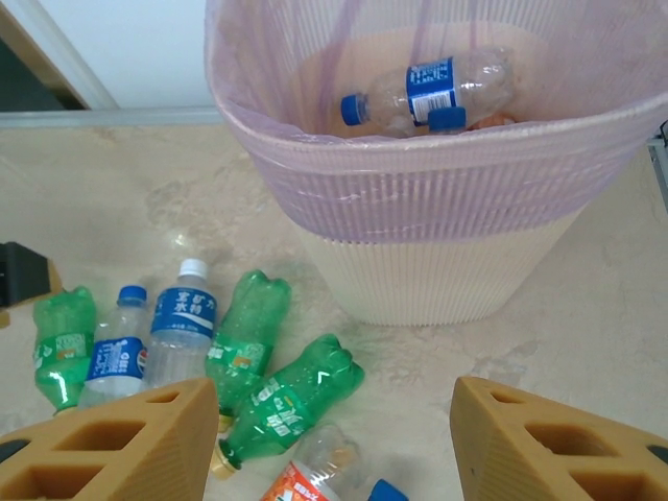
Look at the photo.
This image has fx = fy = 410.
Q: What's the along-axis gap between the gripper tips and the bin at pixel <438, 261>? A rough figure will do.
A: 18 cm
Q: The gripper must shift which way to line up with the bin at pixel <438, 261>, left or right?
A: right
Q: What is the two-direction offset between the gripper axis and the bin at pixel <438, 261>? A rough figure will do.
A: right 7 cm; down 6 cm
